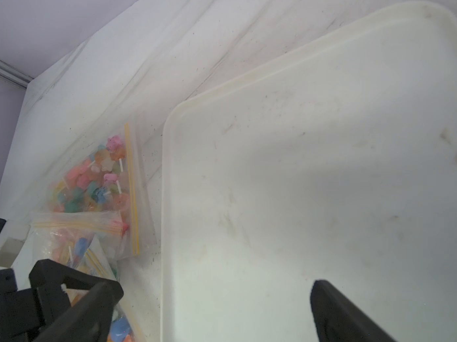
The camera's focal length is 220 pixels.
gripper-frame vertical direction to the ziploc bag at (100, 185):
Down.
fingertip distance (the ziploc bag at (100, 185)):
27.0cm.
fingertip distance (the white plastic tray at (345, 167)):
14.5cm.
